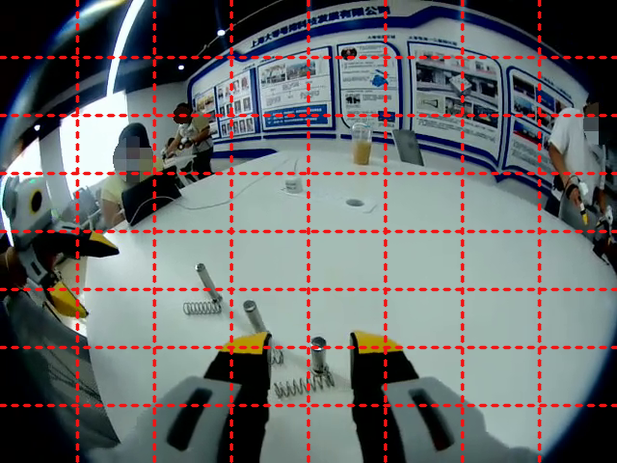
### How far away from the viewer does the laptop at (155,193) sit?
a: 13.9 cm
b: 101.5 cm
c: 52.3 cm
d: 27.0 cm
c: 52.3 cm

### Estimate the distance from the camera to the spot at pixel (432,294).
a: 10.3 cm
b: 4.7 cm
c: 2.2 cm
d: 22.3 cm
d: 22.3 cm

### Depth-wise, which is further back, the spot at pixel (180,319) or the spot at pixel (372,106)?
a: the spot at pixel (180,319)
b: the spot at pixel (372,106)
b: the spot at pixel (372,106)

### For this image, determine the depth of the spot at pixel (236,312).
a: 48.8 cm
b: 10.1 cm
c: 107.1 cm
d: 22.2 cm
d: 22.2 cm

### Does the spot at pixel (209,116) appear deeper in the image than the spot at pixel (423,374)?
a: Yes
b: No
a: Yes

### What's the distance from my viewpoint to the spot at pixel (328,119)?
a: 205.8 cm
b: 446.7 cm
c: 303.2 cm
a: 205.8 cm

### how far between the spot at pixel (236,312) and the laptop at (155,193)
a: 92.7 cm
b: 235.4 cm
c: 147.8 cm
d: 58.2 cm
d: 58.2 cm

